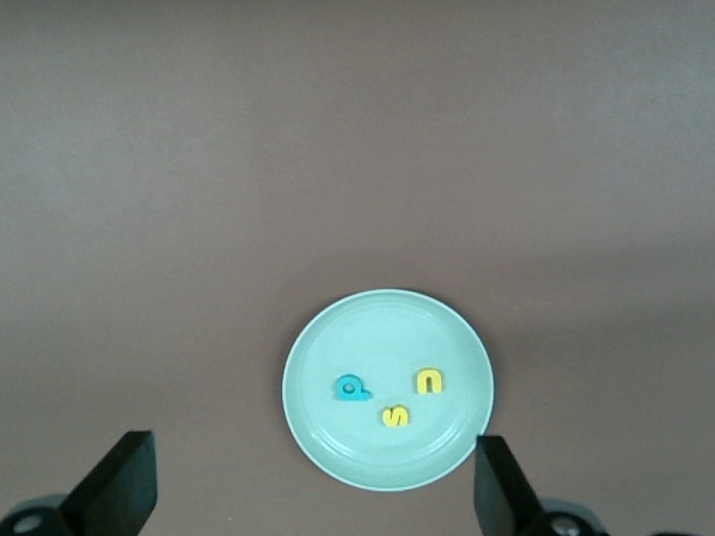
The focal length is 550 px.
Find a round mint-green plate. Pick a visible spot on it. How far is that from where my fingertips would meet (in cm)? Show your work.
Where the fingertips would meet: at (320, 446), depth ≈ 16.4 cm
Round mint-green plate: at (378, 430), depth ≈ 53.3 cm
Ahead = object depth - fingertip depth = 53.3 - 16.4 = 36.9 cm
Right of the fingertips ≈ 3.3 cm
Down from the fingertips ≈ 11.8 cm
Total distance = √(ahead² + right² + down²) = √(36.9² + 3.3² + 11.8²) = 38.9 cm
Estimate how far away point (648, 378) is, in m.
0.527
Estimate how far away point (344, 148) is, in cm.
51.0
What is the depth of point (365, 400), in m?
0.528
